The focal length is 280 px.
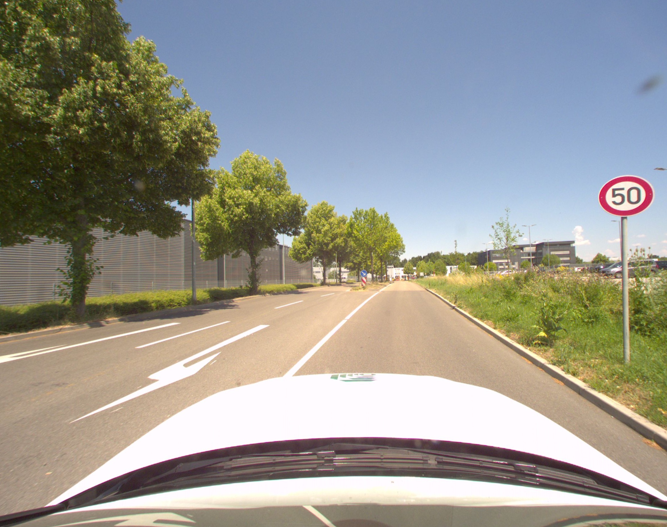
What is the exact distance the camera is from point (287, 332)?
683cm

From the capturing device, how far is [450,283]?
69.4 feet

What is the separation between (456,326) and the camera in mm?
7574

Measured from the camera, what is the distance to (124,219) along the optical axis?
36.4ft

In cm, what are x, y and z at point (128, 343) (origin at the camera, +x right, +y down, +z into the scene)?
(-428, 167, 610)

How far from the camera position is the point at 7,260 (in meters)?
18.6

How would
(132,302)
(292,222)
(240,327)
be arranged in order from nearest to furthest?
(240,327), (132,302), (292,222)

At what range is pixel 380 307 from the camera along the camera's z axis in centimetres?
1133

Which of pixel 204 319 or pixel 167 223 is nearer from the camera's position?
pixel 204 319

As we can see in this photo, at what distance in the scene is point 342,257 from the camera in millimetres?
44285

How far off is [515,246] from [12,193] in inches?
795

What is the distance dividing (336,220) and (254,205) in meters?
18.7

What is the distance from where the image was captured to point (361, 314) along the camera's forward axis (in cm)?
947

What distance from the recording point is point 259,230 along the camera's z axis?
697 inches

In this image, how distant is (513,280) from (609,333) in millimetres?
7235

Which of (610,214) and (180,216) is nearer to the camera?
(610,214)

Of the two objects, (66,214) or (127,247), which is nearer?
(66,214)

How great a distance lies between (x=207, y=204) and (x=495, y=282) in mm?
14905

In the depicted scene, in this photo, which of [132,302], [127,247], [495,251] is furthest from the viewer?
[127,247]

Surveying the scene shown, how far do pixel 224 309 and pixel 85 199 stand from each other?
17.9 ft

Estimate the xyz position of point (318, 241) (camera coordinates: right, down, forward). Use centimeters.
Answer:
(-167, -245, 3208)

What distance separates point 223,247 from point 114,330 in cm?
940

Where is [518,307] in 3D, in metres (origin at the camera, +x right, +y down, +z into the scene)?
(5.68, 1.32, 8.15)
